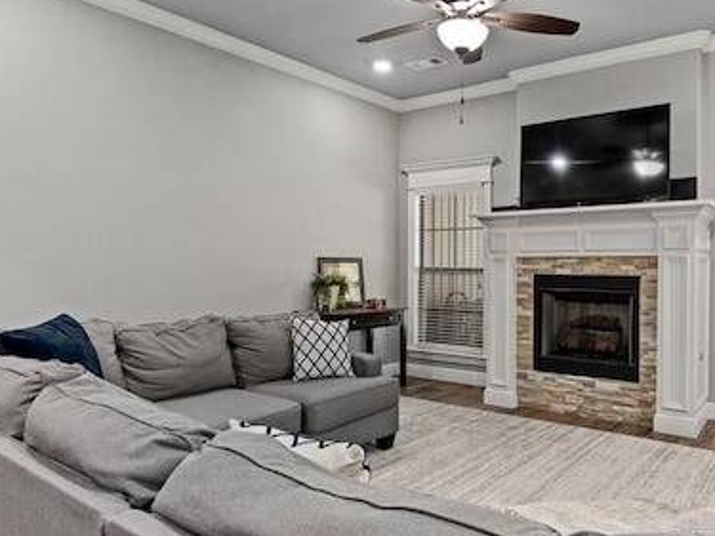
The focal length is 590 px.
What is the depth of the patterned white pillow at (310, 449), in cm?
149.1
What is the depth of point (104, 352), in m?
3.11
